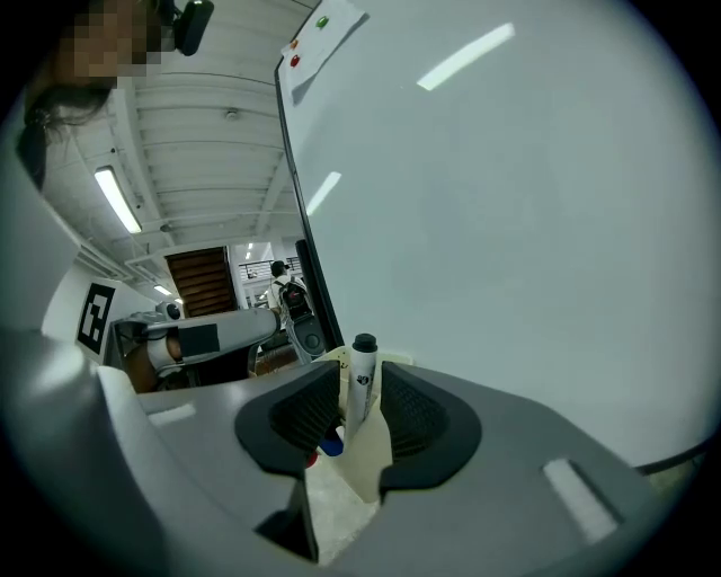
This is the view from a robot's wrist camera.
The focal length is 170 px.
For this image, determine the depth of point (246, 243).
The depth is 288.0 centimeters.

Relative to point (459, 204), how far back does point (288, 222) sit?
Around 307.7 centimeters deeper.

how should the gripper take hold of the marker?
squeeze gently around its barrel

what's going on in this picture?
a gripper's dark jaws are around a marker in a pale holder beside a big whiteboard, with an indoor space and people in the background.

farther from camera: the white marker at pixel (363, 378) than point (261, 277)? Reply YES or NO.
NO

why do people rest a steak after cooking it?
so it keeps its juices

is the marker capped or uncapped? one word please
capped

